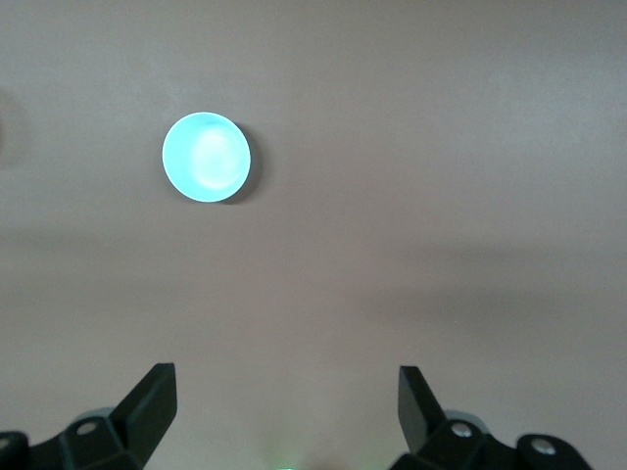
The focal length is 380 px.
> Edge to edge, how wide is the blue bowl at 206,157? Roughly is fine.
approx. 5 in
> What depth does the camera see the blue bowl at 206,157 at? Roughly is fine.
approx. 22 in
